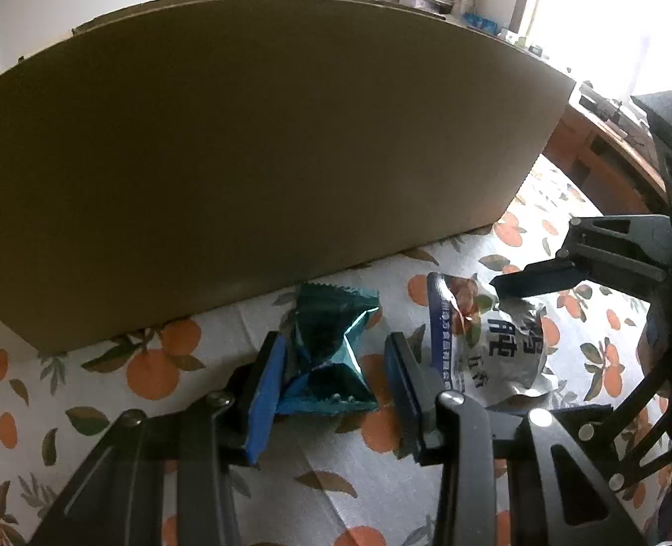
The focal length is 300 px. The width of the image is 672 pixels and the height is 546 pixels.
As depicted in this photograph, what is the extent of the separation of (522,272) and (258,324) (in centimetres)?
13.8

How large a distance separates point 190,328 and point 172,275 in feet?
0.120

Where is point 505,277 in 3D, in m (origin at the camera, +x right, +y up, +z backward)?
(0.093, -0.003, -0.148)

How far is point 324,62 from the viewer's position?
0.060 meters

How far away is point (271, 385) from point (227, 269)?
0.155 ft

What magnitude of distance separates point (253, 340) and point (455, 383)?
0.092 metres

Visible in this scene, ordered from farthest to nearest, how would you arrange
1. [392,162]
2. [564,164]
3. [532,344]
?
[564,164], [532,344], [392,162]

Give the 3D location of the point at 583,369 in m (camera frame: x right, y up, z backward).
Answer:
(0.157, -0.063, -0.137)

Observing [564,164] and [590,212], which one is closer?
[590,212]

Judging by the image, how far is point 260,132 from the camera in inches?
2.77

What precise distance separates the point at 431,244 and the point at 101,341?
0.624ft

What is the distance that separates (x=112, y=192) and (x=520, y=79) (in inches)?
5.89

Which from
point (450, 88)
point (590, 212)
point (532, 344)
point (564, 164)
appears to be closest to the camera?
point (450, 88)

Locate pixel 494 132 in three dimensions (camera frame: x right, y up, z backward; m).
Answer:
(0.071, 0.062, -0.112)

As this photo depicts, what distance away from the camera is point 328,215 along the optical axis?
113 mm

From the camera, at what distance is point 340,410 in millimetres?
106

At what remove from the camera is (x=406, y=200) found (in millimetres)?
127

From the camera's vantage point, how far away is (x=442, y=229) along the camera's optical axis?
0.168 metres

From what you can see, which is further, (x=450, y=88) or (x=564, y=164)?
(x=564, y=164)

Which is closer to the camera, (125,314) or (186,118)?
(186,118)

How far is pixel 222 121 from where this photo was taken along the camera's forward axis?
0.206ft

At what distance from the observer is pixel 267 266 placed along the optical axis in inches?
4.83

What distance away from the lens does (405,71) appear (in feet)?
0.233
